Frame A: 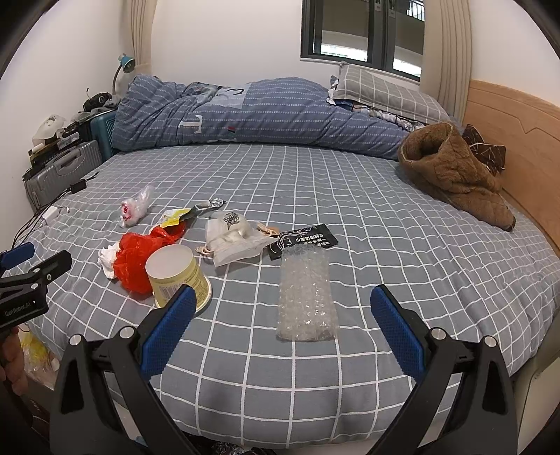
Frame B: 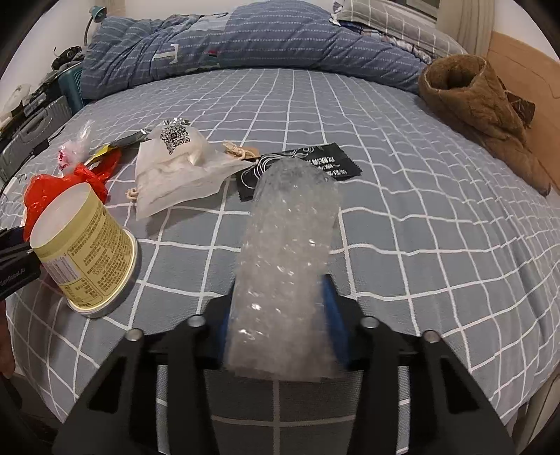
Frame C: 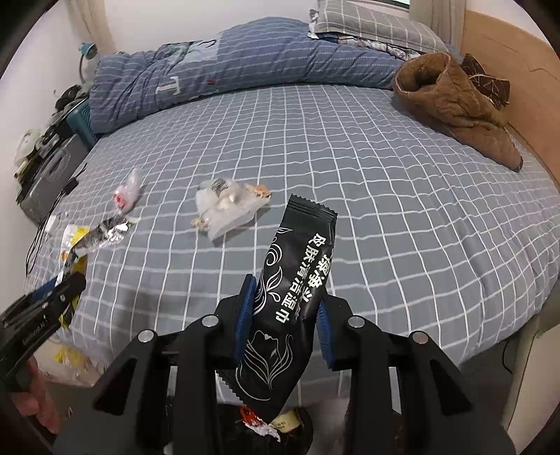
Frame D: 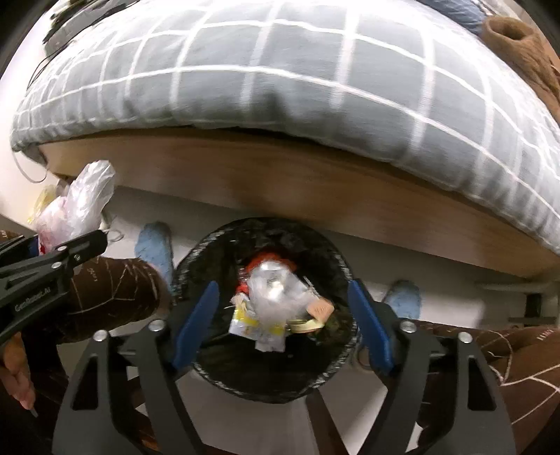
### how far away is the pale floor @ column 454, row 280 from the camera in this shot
51.7 cm

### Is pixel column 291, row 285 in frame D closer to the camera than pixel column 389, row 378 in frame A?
no

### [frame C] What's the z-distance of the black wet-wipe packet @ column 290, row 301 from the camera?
9.6 cm

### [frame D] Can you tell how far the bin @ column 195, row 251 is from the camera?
30.5 cm

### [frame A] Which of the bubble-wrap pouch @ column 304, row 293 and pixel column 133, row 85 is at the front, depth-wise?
the bubble-wrap pouch @ column 304, row 293

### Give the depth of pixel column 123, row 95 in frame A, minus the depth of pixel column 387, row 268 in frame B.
73.1 cm

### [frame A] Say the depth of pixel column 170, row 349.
7.2 cm

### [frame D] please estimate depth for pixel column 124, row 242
56.3 cm

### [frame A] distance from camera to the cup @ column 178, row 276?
21.7 cm

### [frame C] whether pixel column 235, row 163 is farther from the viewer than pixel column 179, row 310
yes

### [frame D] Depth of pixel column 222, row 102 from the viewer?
10.3 cm

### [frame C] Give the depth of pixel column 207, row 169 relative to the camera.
43.5 cm

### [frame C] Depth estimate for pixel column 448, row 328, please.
20.5 cm

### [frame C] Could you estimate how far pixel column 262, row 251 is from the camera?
30.1 cm

